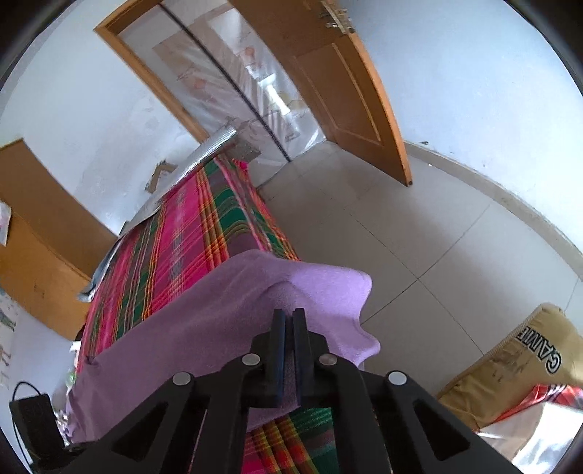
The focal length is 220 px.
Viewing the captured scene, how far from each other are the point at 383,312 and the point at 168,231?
0.736m

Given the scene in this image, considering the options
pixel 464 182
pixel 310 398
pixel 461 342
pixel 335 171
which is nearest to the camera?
pixel 310 398

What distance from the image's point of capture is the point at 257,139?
5.300 feet

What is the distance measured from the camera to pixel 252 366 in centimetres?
7.3

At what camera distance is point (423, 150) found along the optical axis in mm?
982

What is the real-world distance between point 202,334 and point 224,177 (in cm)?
32.0

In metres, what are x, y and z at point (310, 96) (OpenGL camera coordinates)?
(0.151, 1.157, -1.315)

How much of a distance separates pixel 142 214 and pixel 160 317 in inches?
21.10

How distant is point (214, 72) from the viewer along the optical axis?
115.5cm

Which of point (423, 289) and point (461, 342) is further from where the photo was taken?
point (423, 289)

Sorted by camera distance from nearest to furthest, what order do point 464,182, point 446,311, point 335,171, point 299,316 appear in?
1. point 299,316
2. point 446,311
3. point 464,182
4. point 335,171

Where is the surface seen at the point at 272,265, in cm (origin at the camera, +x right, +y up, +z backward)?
(-1.2, -0.7, -15.6)

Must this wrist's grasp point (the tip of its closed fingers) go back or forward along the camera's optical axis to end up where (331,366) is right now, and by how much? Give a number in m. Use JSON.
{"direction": "back", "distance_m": 0.058}

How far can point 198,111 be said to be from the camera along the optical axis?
130.5cm

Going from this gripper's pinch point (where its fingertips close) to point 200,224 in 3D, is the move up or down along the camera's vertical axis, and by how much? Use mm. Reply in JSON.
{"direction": "up", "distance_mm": 83}

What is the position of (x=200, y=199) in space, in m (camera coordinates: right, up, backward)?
(-0.166, 0.105, -0.385)

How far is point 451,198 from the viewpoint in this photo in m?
0.821

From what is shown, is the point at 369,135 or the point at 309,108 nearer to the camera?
the point at 369,135

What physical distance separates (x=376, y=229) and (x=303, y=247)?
1.278ft

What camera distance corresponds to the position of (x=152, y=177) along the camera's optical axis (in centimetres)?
117.5

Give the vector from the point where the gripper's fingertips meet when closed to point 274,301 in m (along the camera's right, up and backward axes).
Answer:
(-0.010, 0.009, -0.006)

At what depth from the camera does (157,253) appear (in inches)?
14.14

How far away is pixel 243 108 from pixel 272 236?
5.274ft

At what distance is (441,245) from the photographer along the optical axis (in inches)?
29.71

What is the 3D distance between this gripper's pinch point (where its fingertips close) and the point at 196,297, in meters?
0.097

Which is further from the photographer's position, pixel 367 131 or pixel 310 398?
pixel 367 131

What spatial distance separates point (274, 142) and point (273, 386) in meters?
1.891
